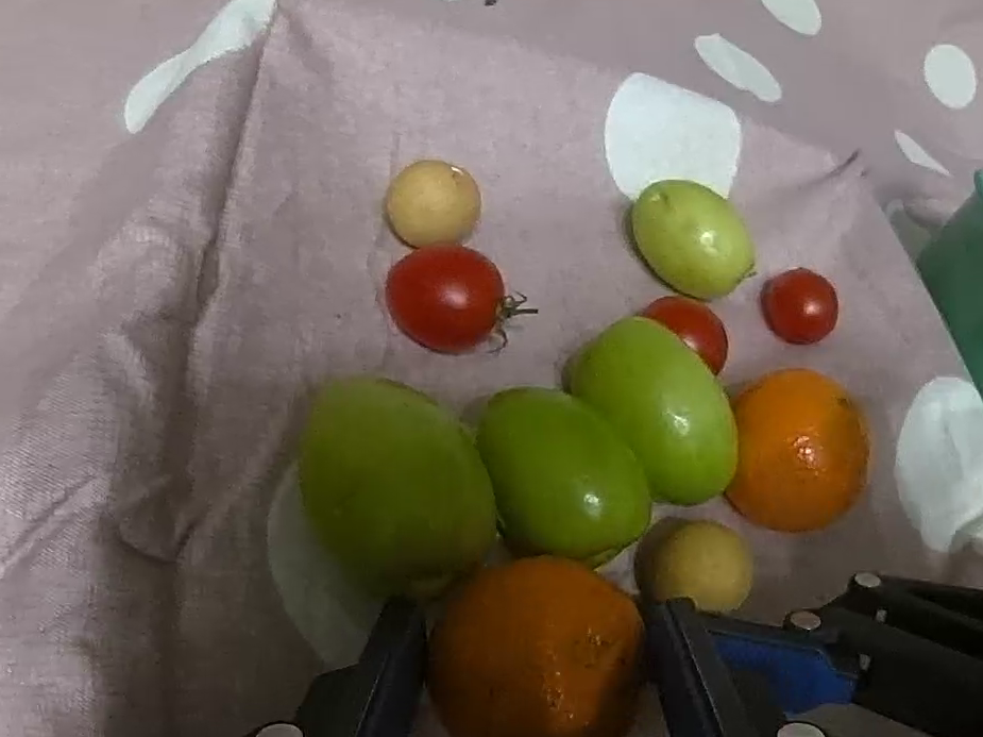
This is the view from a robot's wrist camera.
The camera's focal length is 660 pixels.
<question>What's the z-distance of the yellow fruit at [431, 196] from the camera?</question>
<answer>Looks like 17.1 cm.</answer>
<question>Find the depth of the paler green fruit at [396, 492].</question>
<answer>Its depth is about 11.4 cm.</answer>
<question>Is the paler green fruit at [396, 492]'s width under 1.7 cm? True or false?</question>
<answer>False</answer>
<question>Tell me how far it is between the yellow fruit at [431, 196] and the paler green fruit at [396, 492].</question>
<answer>~9.6 cm</answer>
